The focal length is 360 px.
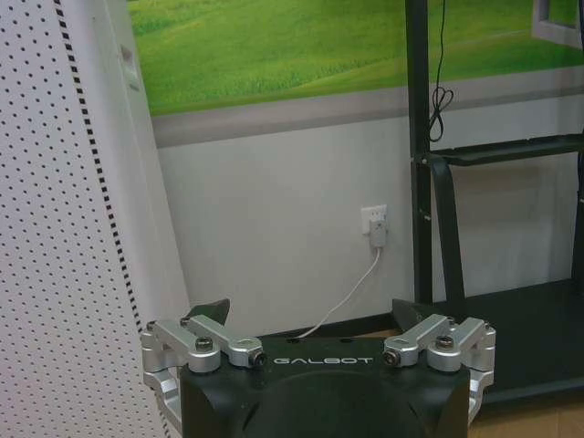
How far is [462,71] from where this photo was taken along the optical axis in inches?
40.90

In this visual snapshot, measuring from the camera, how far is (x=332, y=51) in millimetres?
975

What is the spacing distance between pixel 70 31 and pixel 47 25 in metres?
0.02

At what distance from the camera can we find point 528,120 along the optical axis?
1111 mm

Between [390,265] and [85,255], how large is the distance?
0.89 meters

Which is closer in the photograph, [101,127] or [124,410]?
[101,127]

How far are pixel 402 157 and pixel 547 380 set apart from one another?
670mm

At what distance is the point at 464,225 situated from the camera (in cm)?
116.7

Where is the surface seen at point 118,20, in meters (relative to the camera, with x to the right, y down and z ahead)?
(-0.308, -0.356, 0.625)

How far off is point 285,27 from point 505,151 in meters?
0.64

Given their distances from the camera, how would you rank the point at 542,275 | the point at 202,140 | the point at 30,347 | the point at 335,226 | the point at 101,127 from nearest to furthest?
the point at 101,127, the point at 30,347, the point at 202,140, the point at 335,226, the point at 542,275

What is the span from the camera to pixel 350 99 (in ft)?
3.33

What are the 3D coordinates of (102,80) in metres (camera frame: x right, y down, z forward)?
(-0.269, -0.201, 0.501)

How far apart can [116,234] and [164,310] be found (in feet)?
0.64

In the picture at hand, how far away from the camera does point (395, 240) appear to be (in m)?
1.15

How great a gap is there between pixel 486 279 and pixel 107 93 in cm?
123.9

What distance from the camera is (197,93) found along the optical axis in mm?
954

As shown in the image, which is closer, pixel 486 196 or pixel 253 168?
pixel 253 168

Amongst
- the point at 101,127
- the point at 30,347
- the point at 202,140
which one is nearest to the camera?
the point at 101,127

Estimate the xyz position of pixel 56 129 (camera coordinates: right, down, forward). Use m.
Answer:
(-0.322, -0.128, 0.482)

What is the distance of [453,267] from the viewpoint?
2.888 feet

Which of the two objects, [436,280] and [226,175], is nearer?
[226,175]

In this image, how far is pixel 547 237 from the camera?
1220mm
